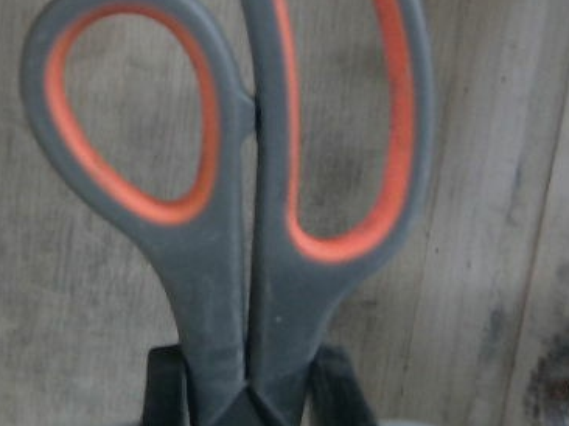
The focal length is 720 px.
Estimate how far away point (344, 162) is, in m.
0.213
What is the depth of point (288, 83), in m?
0.141
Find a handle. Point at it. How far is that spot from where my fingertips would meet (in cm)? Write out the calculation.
Where the fingertips would meet: pixel (246, 393), depth ≈ 16.0 cm
Handle: pixel (305, 274), depth ≈ 14.4 cm
Forward = object depth − fingertip depth = 14.4 − 16.0 = -1.6 cm
Right of the fingertips ≈ 1.1 cm
Down from the fingertips ≈ -3.0 cm
Total distance = √(forward² + right² + down²) = √((-1.6)² + 1.1² + (-3.0)²) = 3.6 cm
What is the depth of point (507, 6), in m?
0.198
